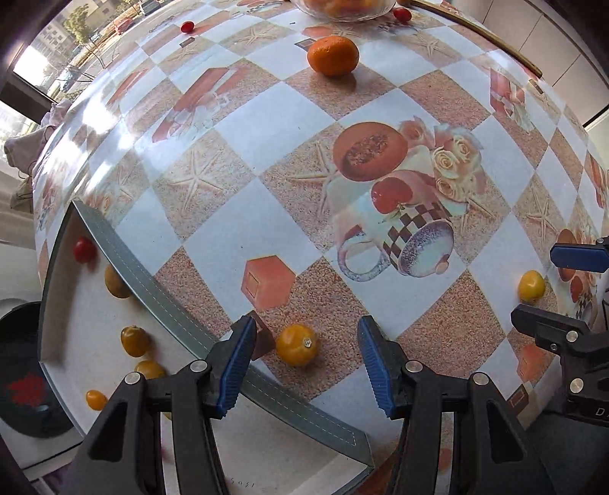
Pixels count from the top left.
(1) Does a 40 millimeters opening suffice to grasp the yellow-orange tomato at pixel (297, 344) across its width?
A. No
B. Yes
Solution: B
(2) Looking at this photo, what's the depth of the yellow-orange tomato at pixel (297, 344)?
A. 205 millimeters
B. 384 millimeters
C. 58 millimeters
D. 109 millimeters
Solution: D
